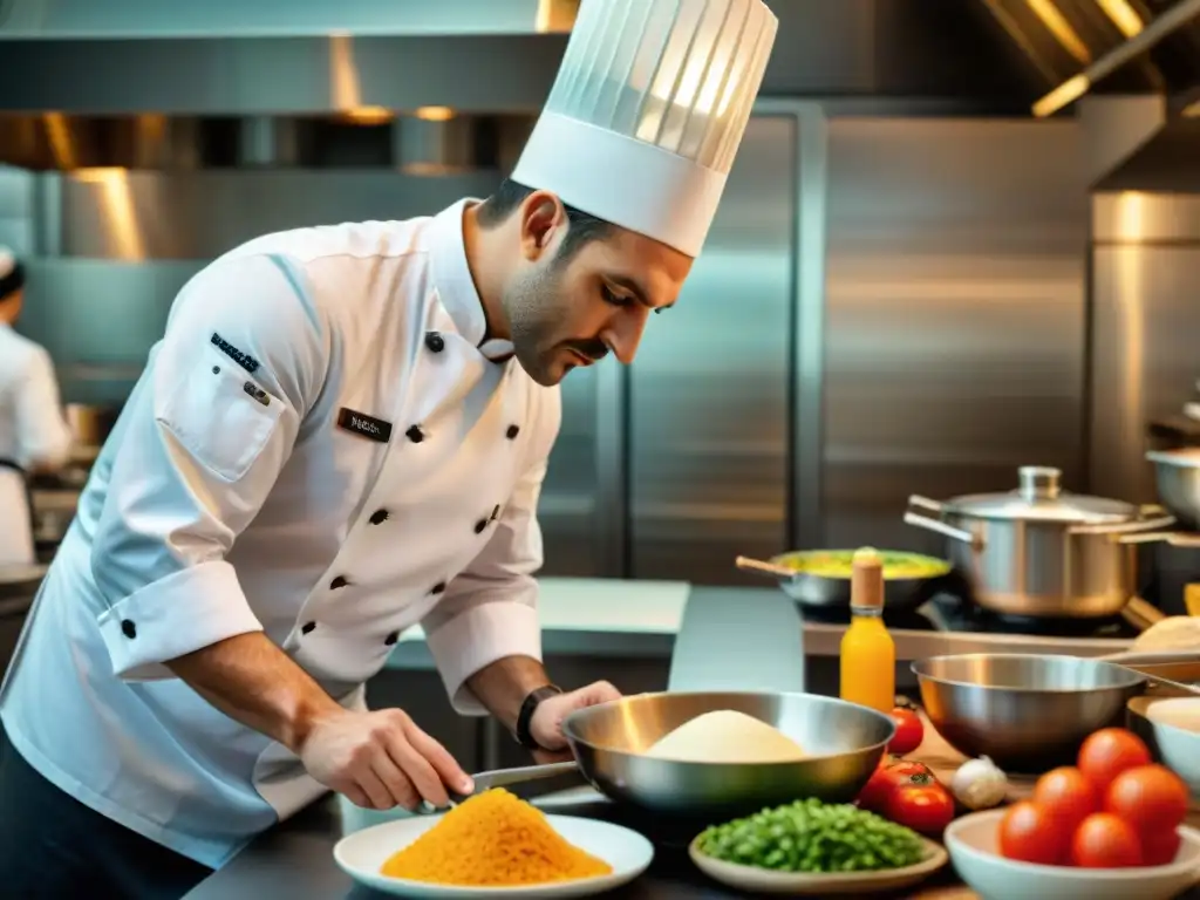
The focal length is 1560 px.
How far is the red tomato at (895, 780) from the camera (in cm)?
150.7
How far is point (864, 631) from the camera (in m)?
1.85
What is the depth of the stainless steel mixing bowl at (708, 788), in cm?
144.1
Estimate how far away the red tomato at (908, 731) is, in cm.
176.0
